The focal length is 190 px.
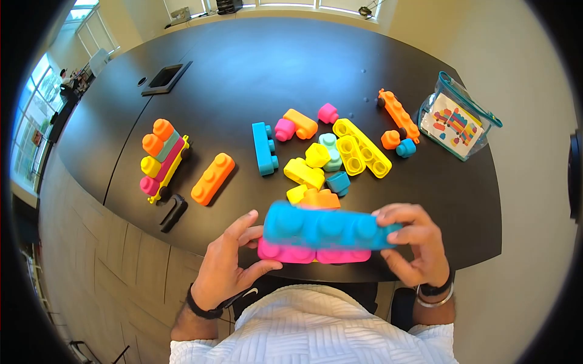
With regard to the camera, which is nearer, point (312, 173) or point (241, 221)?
point (241, 221)

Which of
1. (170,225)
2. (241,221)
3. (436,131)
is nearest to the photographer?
(241,221)

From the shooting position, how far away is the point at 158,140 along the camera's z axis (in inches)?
13.62

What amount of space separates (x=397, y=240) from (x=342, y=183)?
22.9 cm

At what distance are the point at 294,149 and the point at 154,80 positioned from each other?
76.8 cm

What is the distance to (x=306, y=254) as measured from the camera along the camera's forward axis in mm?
254

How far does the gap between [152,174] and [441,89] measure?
84.7 cm

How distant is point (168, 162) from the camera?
15.83 inches

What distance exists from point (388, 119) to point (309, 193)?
1.213 feet

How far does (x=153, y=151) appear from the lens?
13.50 inches

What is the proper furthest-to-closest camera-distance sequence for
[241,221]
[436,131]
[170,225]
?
[436,131] > [170,225] > [241,221]

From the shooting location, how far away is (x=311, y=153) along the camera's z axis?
407mm

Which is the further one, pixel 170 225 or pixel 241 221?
pixel 170 225

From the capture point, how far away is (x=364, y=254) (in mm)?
260

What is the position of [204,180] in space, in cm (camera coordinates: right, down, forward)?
(-21.1, 0.9, 39.2)

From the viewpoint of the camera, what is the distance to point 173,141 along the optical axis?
1.279 ft

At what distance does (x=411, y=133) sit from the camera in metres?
0.461

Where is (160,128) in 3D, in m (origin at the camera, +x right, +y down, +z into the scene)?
(-0.317, -0.113, 0.341)

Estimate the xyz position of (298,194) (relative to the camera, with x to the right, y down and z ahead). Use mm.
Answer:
(3, 37, 386)

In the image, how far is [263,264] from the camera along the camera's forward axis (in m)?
0.250

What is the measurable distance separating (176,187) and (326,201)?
0.396 meters

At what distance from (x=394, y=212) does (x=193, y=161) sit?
1.614ft
